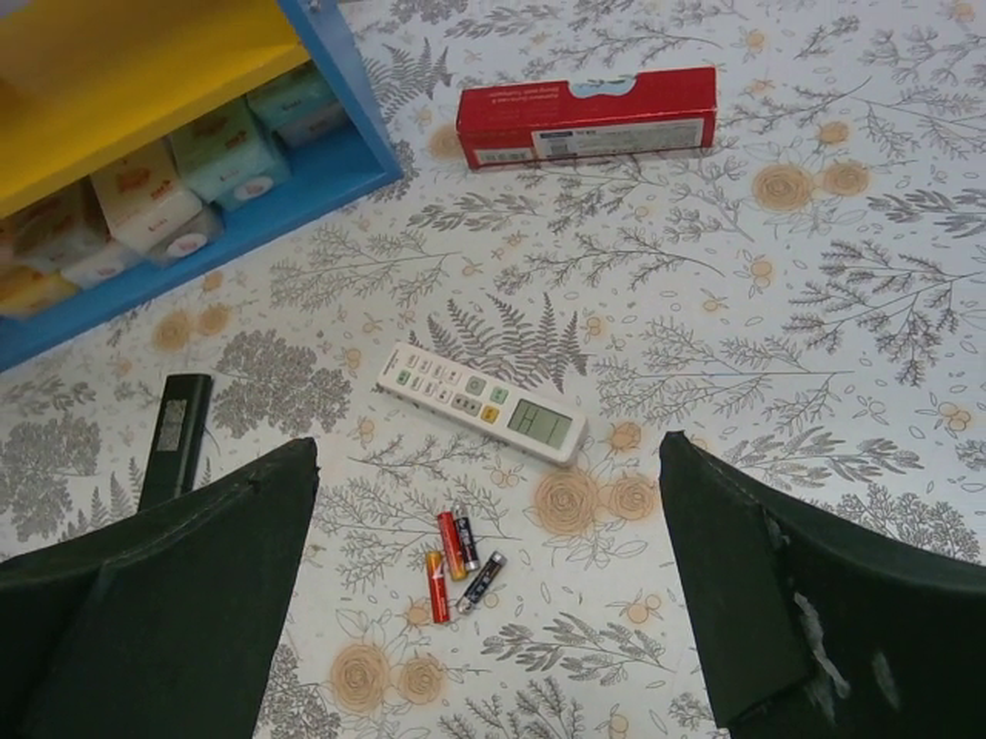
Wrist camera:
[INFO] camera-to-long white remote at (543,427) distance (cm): 39
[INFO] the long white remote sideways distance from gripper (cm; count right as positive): 3
